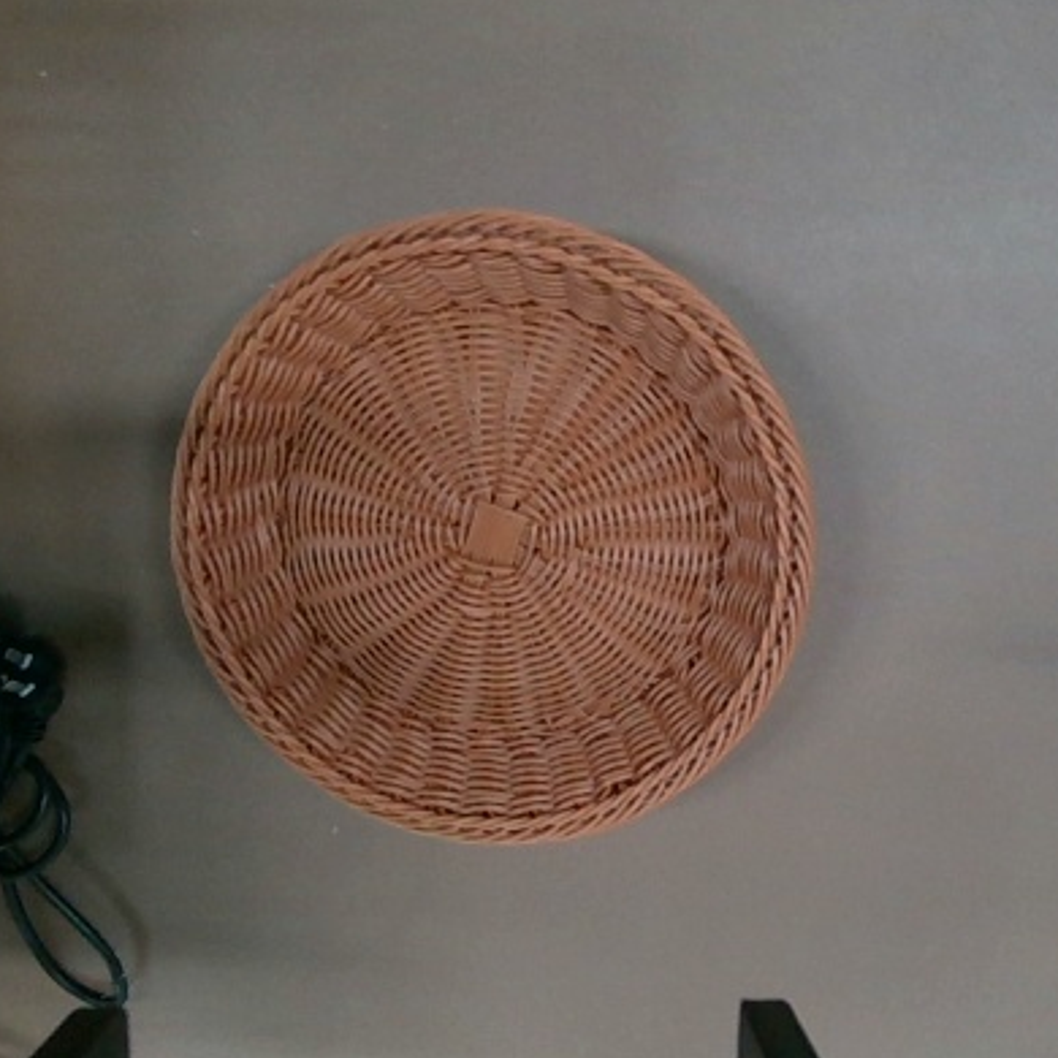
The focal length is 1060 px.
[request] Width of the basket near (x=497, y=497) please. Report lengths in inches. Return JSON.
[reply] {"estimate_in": 11.3}
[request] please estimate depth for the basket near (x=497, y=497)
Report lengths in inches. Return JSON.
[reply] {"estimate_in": 20.0}
